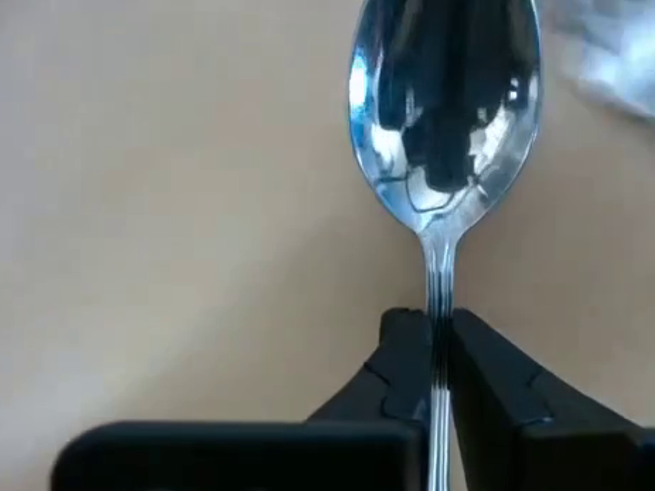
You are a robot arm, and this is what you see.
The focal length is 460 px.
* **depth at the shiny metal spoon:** 9.3 centimetres.
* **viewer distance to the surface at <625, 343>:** 9.9 centimetres.
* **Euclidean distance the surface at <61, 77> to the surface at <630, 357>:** 15.8 centimetres.
